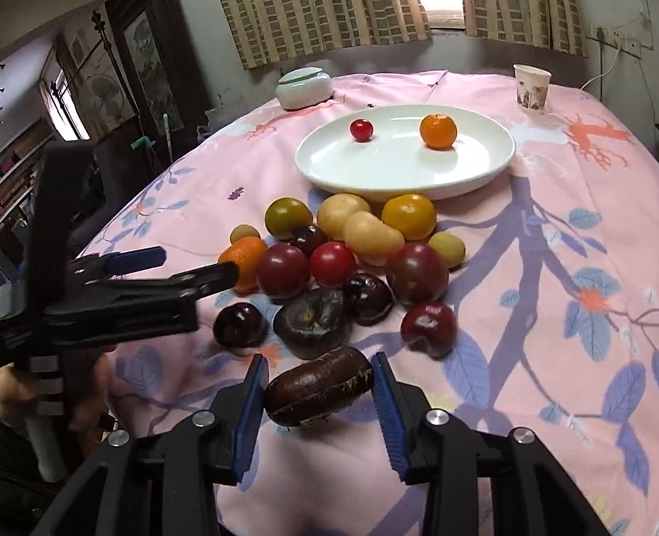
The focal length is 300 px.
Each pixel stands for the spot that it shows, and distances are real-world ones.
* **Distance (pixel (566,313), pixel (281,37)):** 1.485 meters
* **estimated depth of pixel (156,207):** 0.428 meters
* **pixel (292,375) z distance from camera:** 0.103 meters
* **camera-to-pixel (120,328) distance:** 0.108 meters
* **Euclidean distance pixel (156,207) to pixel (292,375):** 0.447 meters
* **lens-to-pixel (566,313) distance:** 0.148 meters
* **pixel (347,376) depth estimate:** 0.102 meters
